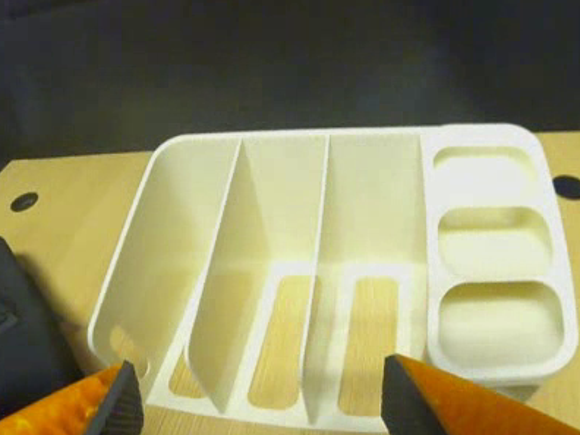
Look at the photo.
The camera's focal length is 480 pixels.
Input: Pixel [290, 311] and pixel [69, 25]: which of them is farther from the lens?
Output: Given pixel [290, 311] and pixel [69, 25], the farther one from the lens is pixel [69, 25].
Input: Relative to the camera, is pixel [457, 204] farther off than pixel [95, 136]? (Y/N)
Output: N
Input: Does pixel [254, 150] lie farther from the camera than pixel [270, 429]? (Y/N)
Output: Y
Input: What distance separates pixel [339, 429] from the camera (metres)?
Output: Pixel [339, 429] sits 0.345 metres from the camera.
Input: In three-dimensional space, how far apart are pixel [254, 150] and pixel [457, 204] (metres)?
Output: The vector from pixel [254, 150] to pixel [457, 204] has a length of 0.189 metres.
